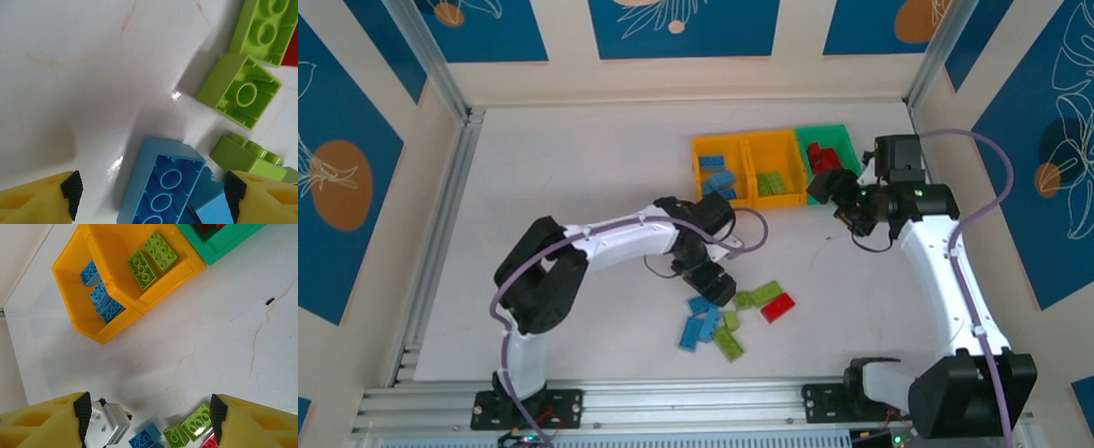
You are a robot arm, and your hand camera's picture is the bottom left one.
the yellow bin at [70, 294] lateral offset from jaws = 16 centimeters to the left
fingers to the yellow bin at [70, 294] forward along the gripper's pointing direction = 28 centimeters
